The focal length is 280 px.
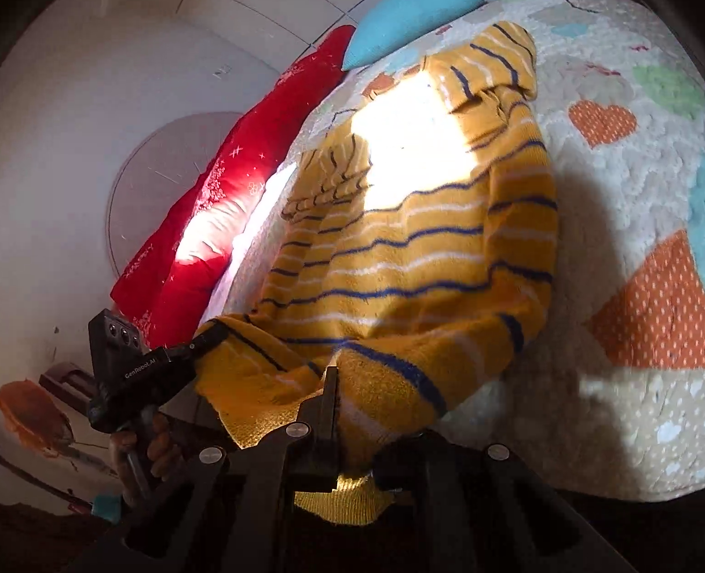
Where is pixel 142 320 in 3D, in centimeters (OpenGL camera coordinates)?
(-66.5, -9.7, -70.2)

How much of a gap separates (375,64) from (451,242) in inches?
25.03

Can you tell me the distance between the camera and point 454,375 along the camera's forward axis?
0.093m

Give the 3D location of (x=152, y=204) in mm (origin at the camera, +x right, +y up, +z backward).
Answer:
(-1084, 466, -1199)

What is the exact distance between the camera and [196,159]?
1.400 metres

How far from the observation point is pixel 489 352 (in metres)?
0.097

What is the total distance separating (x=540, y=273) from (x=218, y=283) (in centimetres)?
71.2

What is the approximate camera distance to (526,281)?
0.380ft

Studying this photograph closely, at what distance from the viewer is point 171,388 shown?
9.55 inches

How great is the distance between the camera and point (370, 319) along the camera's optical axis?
7.53 inches

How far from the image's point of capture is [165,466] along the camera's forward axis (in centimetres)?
18.4

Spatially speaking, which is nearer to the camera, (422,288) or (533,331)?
(533,331)

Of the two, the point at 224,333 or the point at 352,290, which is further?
the point at 224,333

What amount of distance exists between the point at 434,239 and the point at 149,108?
2016mm

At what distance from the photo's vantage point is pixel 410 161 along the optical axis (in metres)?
0.247

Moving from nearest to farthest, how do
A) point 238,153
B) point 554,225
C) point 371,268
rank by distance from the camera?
point 554,225 < point 371,268 < point 238,153

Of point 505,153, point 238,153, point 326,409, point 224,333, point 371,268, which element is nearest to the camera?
point 326,409

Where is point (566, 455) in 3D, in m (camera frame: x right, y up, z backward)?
(0.097, -0.074, -0.081)

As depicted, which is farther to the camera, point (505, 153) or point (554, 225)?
point (505, 153)

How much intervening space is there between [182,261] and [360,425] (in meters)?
0.693

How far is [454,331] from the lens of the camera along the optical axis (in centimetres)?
10.6

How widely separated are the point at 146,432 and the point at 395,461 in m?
0.262

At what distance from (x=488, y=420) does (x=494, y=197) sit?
12.5cm
